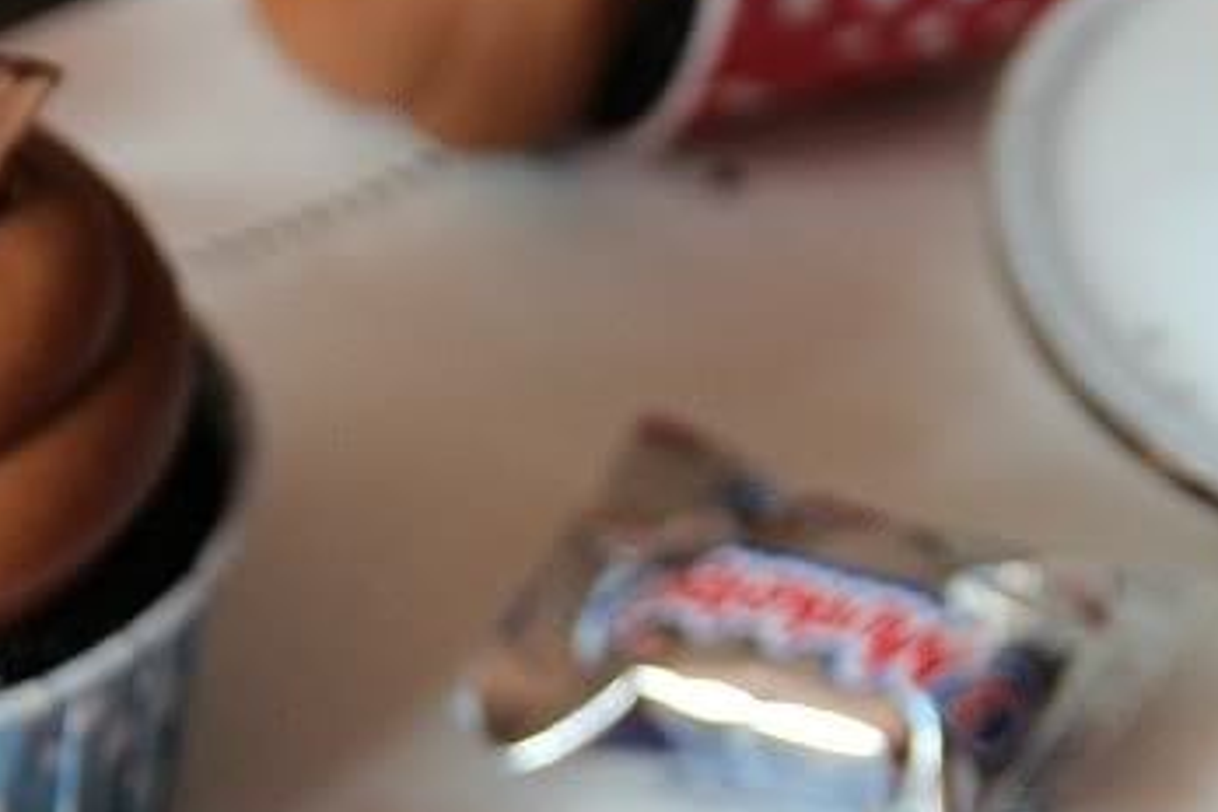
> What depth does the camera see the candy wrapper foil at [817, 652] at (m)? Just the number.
0.506
